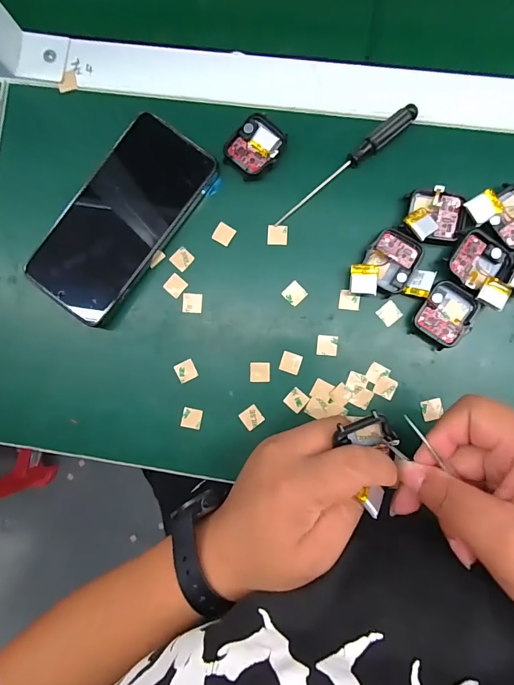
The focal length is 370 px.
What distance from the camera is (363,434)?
0.233 metres

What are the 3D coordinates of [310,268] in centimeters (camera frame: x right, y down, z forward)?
(4.2, -5.8, 28.8)

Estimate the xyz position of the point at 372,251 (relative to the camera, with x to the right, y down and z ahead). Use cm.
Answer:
(8.6, -6.9, 27.5)

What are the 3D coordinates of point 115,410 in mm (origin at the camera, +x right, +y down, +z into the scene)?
(-115, 56, 299)

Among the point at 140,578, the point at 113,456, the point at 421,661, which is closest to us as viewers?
the point at 421,661

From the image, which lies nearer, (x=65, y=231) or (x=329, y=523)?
(x=329, y=523)

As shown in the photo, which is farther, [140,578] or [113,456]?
[113,456]

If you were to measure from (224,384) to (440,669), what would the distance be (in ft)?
0.687

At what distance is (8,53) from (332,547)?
0.430 m

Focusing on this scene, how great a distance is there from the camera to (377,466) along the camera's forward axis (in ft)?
0.669

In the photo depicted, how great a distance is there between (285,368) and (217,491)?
0.105 m

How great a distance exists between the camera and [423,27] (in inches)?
28.48

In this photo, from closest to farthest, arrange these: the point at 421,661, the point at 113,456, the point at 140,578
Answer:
the point at 421,661 < the point at 140,578 < the point at 113,456

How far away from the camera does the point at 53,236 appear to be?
286mm

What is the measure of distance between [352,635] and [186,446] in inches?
6.38

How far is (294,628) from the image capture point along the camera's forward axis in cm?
20.7

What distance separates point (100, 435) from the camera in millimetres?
297

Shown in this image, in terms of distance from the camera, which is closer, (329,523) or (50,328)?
(329,523)

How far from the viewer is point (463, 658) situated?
0.197 m

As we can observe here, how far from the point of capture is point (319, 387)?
0.286 metres

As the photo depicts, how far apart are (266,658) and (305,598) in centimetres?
4.3

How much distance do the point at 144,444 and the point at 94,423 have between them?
0.147ft

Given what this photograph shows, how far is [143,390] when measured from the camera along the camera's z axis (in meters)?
0.299
